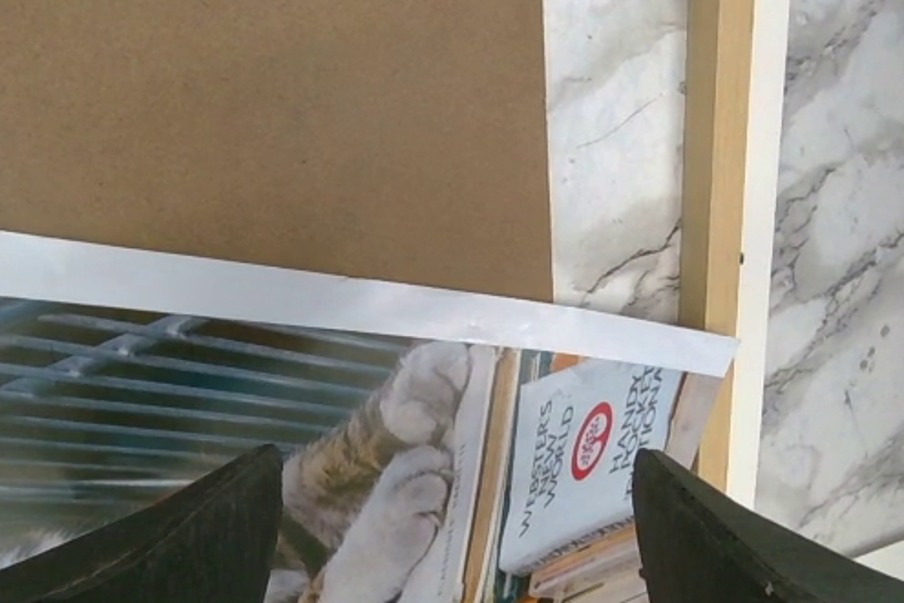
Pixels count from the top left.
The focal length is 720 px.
the brown backing board @ (293, 95) lateral side = left
